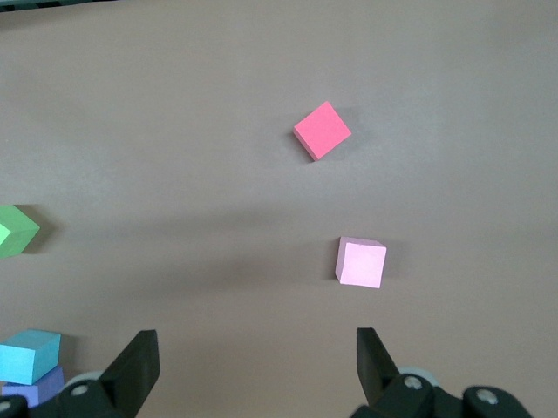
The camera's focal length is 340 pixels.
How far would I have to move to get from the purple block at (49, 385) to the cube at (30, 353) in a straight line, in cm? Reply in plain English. A straight line from the purple block at (49, 385) to the cube at (30, 353) would be 7.3 cm long.
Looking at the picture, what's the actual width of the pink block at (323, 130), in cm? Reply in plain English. The breadth of the pink block at (323, 130) is about 6.4 cm.
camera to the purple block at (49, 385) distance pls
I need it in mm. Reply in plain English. The purple block at (49, 385) is at a depth of 558 mm.
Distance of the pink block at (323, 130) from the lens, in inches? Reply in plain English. Measured from the camera, the pink block at (323, 130) is 18.9 in away.
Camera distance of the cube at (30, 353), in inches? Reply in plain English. Along the camera's viewing axis, the cube at (30, 353) is 20.8 in out.
